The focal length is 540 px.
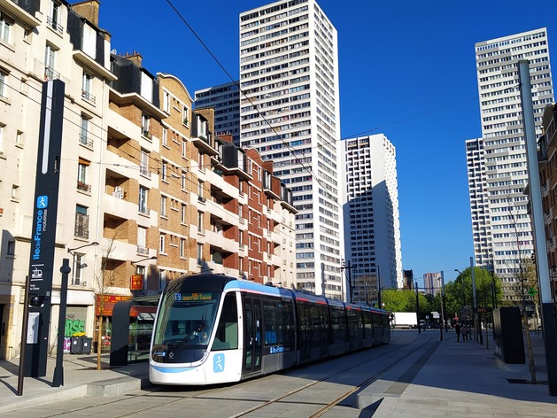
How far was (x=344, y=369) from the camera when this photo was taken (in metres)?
21.3

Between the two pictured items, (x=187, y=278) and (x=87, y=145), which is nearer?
(x=187, y=278)

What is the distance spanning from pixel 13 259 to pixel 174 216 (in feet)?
51.4

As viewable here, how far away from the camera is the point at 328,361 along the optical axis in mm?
25649

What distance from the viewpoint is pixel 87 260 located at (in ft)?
102

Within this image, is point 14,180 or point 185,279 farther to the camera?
point 14,180

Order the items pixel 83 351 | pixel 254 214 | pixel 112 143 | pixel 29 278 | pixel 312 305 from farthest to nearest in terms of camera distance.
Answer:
pixel 254 214, pixel 112 143, pixel 83 351, pixel 312 305, pixel 29 278

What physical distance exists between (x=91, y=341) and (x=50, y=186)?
46.4ft

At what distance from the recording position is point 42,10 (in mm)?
29364

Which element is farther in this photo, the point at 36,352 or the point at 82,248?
the point at 82,248

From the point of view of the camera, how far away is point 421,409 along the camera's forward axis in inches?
418

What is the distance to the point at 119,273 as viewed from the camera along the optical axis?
112 ft

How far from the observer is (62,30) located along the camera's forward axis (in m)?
30.9

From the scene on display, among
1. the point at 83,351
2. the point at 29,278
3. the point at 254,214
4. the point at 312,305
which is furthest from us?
the point at 254,214

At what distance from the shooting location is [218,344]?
47.7 feet

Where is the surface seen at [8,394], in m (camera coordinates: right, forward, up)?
(-6.72, 13.14, -4.62)

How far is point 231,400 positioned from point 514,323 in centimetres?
1231

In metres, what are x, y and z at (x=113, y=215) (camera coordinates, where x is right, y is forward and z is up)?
(-10.34, 33.72, -0.42)

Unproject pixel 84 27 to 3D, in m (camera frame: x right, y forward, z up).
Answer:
(-11.76, 32.79, 11.01)

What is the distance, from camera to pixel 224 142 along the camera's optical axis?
5422 cm

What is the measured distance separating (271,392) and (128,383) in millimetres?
3954

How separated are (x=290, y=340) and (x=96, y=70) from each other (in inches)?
885

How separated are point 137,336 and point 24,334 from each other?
291 inches
